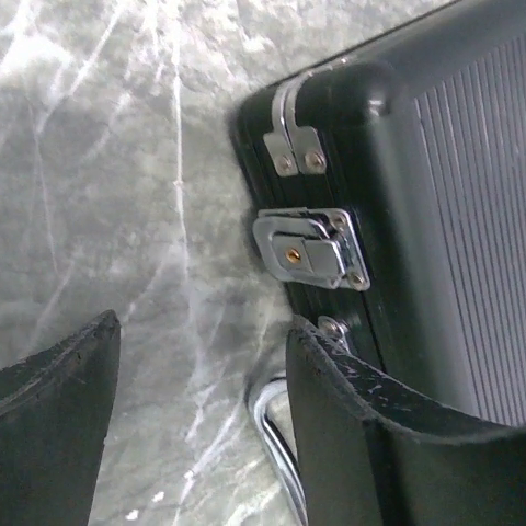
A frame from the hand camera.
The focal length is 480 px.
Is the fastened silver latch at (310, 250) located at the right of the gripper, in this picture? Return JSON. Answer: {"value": true}
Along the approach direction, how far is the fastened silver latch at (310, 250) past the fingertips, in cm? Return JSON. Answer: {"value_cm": 2.1}
